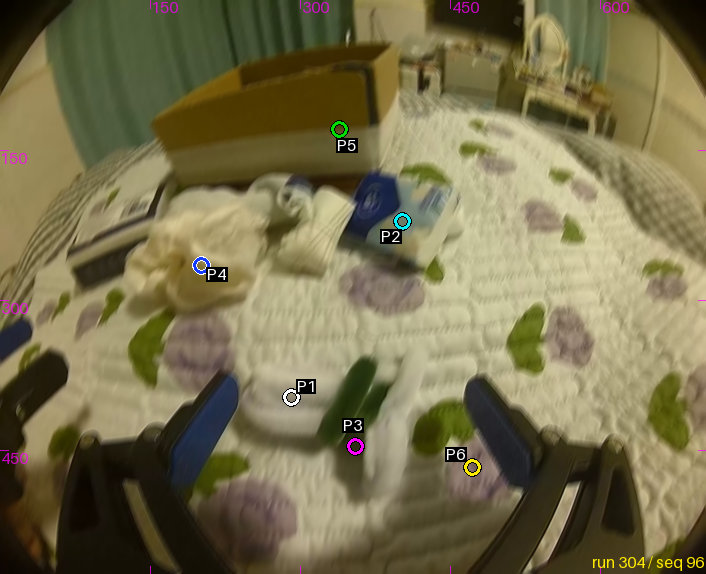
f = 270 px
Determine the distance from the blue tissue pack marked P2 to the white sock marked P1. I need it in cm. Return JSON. {"answer_cm": 11.3}
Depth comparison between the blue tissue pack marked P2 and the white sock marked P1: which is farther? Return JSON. {"answer": "blue tissue pack"}
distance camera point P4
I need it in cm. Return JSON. {"answer_cm": 11.4}
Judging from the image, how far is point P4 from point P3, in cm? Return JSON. {"answer_cm": 11.0}
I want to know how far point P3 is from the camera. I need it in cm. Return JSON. {"answer_cm": 11.0}
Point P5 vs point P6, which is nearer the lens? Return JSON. {"answer": "point P6"}
